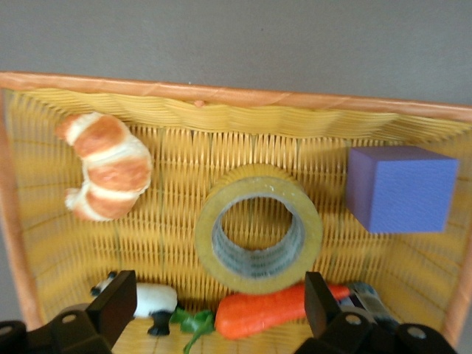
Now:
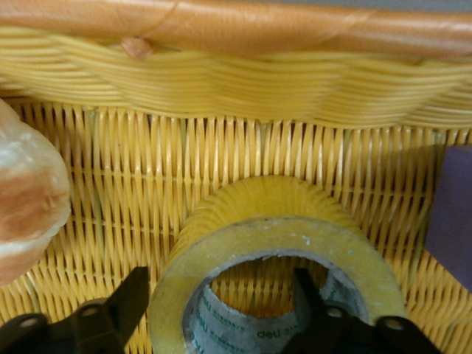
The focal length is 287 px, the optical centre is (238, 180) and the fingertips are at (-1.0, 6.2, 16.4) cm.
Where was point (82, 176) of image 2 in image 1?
[154, 164]
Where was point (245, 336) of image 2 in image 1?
[243, 257]
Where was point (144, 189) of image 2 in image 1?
[187, 171]
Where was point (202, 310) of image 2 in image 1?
[219, 238]
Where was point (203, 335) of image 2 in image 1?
[221, 249]
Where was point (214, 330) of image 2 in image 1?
[226, 250]
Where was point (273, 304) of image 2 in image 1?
[260, 243]
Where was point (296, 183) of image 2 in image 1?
[271, 166]
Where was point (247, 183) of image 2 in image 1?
[244, 166]
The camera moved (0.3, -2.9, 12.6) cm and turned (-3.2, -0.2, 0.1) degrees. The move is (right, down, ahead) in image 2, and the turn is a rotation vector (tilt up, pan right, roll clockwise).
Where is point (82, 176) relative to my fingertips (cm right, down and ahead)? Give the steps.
In image 1: (154, 164)
Lens distortion: small
Corrected for the turn = (154, 164) rotated by (3.2, 0.2, -0.1) degrees = (155, 148)
Disparity in x = 155 - 82 = 73 px
Pixels from centre = 155 - 238 = -83 px
Depth = (focal length × move right - pixels from centre × move ahead) / disparity = (287 × 0.3 - (-83) × 12.6) / 73 = (86.1 - (-1045.8)) / 73 = 1131.9 / 73 = 15.5 cm
Right of the camera = (x - centre x) × depth / focal length = (82 - 238) × 15.5 / 287 = -8.4 cm
Down from the camera = (y - centre y) × depth / focal length = (176 - 180) × 15.5 / 287 = -0.2 cm
From the fingertips = (right, down, depth) - fingertips = (-8.4, -0.2, 15.5) - (-1.0, 6.2, 16.4) = (-7.4, -6.4, -0.9) cm
Between the fingers? no
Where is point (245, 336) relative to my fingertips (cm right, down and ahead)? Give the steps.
In image 1: (243, 257)
Lens distortion: small
Corrected for the turn = (243, 257) rotated by (3.2, 0.2, -0.1) degrees = (244, 240)
Disparity in y = 240 - 336 = -96 px
Pixels from centre = 240 - 180 = 60 px
Depth = (focal length × move down - pixels from centre × move ahead) / disparity = (287 × (-2.9) - 60 × 12.6) / (-96) = (-832.3 - 756) / (-96) = -1588.3 / (-96) = 16.5 cm
Right of the camera = (x - centre x) × depth / focal length = (245 - 238) × 16.5 / 287 = 0.4 cm
Down from the camera = (y - centre y) × depth / focal length = (336 - 180) × 16.5 / 287 = 9.0 cm
From the fingertips = (right, down, depth) - fingertips = (0.4, 9.0, 16.5) - (-1.0, 6.2, 16.4) = (1.4, 2.8, 0.1) cm
Between the fingers? no
